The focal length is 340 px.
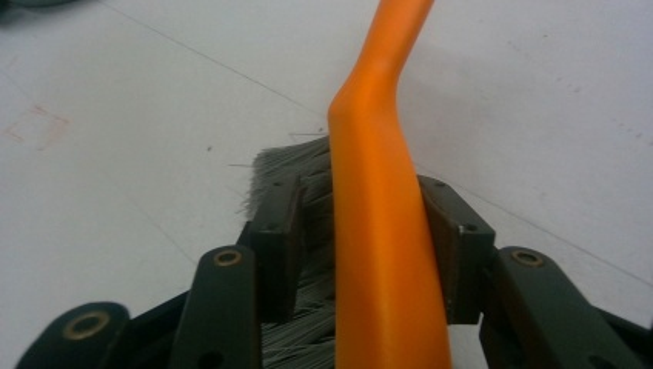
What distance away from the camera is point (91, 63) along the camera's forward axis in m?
0.236

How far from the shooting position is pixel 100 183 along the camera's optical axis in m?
0.179

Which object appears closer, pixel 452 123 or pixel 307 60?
pixel 452 123

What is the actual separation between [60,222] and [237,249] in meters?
0.155

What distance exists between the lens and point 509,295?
0.201 ft

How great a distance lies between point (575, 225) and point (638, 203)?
24mm

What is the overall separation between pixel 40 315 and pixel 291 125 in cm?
14.3

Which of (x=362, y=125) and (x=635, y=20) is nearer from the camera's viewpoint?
(x=362, y=125)

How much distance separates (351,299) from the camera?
77 millimetres

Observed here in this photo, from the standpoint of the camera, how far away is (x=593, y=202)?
127 mm

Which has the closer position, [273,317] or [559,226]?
[273,317]

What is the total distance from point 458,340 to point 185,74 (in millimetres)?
205

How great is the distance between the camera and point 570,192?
0.426 feet

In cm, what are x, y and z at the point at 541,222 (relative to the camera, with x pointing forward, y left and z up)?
(12.7, -8.2, -1.5)

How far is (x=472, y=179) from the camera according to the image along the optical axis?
0.140 metres

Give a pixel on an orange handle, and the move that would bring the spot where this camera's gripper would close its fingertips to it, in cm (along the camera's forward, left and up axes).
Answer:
(381, 231), offset (-3.1, -0.5, -0.5)

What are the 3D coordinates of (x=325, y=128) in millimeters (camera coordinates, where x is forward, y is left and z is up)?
(168, 0, 28)

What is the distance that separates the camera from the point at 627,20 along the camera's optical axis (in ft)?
0.537
